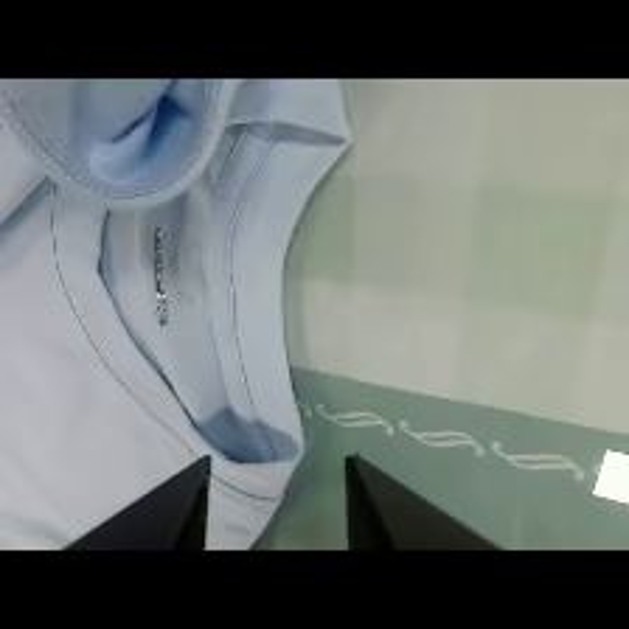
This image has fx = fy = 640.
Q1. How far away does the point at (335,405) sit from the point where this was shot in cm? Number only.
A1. 27.1

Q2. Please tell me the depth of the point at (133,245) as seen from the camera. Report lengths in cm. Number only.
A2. 27.7

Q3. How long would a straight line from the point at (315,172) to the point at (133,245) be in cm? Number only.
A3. 9.2

